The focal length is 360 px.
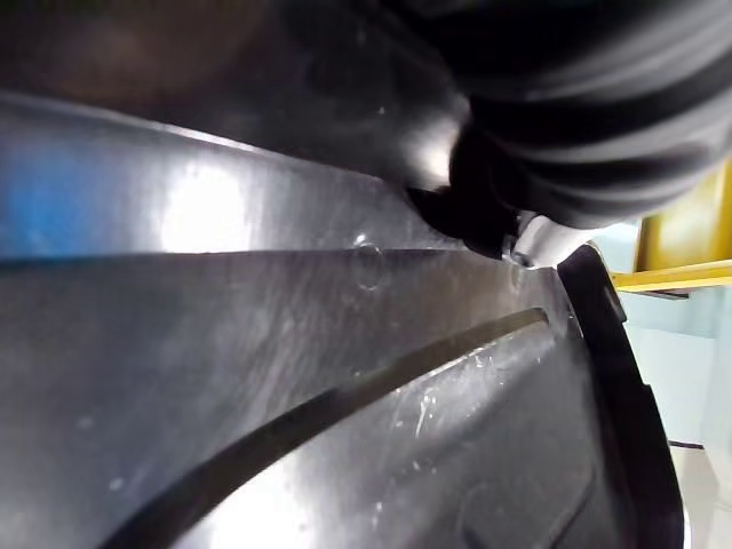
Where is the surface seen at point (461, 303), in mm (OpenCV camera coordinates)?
(30, 3, 124)

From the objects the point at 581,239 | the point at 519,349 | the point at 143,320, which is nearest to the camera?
the point at 143,320

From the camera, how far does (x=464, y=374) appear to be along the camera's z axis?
0.126 metres

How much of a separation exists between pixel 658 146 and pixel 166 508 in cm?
10.5

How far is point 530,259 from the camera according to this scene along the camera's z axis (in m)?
0.112

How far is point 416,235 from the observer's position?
0.343 feet

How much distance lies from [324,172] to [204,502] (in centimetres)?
7.0

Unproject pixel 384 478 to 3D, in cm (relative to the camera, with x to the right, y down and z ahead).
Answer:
(0.3, 5.0, 9.7)

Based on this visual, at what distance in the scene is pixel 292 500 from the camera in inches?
3.04

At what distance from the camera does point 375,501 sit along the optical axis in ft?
0.307

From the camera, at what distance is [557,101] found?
61mm

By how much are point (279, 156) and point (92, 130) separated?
0.099 ft

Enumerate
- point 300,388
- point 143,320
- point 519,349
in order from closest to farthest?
point 143,320, point 300,388, point 519,349

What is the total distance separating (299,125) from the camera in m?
0.070

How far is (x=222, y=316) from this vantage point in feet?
0.221

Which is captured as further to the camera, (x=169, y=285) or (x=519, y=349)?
(x=519, y=349)

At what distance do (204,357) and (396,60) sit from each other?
67 mm

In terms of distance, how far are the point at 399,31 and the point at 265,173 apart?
0.036 meters

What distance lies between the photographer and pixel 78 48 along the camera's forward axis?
47 mm

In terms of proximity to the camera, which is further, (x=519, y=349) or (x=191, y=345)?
(x=519, y=349)

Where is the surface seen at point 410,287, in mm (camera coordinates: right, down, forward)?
(11, -2, 105)

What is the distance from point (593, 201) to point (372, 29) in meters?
0.058

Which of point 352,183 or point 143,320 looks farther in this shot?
point 352,183
